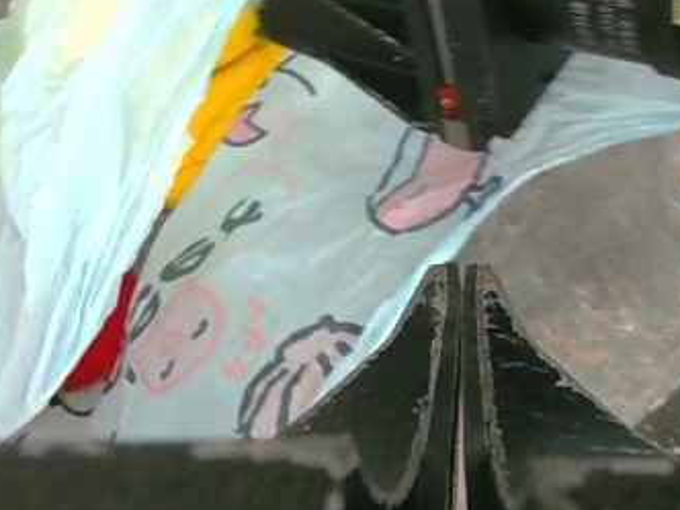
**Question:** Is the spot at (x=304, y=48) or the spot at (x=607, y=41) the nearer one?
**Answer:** the spot at (x=607, y=41)

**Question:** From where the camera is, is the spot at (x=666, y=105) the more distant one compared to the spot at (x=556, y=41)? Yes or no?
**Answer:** yes

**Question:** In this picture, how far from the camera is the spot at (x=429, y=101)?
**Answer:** approximately 21.6 cm

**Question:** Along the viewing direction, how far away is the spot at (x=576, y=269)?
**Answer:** approximately 43.5 cm

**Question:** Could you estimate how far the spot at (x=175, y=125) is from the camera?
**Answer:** approximately 24.8 cm

